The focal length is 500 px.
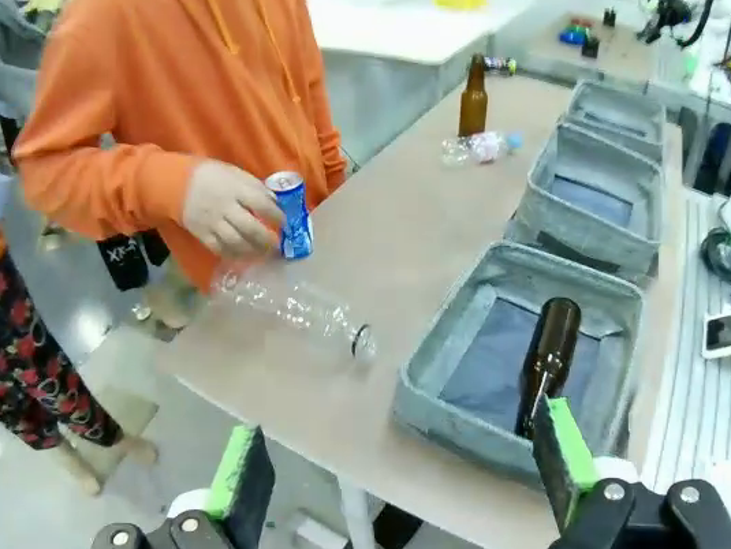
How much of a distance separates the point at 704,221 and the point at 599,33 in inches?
68.46

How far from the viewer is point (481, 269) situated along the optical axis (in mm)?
641

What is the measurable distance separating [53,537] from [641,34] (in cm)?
216.0

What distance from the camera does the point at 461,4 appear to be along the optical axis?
85.12 inches

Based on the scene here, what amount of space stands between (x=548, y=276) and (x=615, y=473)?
56.9cm

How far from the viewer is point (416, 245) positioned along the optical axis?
75.5 cm

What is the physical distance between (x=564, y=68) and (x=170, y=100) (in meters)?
1.86

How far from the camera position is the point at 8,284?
0.81 metres

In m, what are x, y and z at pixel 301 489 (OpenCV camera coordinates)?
(-0.188, 0.619, 1.328)

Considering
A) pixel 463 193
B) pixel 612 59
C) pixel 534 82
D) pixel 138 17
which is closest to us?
pixel 138 17

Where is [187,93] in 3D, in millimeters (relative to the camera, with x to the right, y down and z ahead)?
(-250, -257, 638)

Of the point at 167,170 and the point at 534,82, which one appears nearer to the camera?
the point at 167,170

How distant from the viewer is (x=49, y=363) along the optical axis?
0.99 m

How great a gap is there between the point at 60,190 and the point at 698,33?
4.362ft

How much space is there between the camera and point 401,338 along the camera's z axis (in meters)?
0.62

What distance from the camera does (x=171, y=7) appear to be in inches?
22.49

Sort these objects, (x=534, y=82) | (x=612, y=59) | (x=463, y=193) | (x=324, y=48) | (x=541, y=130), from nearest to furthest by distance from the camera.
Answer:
(x=463, y=193) → (x=541, y=130) → (x=534, y=82) → (x=324, y=48) → (x=612, y=59)

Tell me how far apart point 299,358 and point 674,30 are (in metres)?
1.15

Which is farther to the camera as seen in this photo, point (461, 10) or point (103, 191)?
point (461, 10)

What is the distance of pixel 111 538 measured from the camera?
0.280ft

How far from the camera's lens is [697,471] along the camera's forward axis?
57.6 centimetres

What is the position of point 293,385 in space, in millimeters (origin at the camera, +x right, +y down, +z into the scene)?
(-87, 132, 575)

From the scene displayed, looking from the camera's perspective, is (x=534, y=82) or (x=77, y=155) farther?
(x=534, y=82)
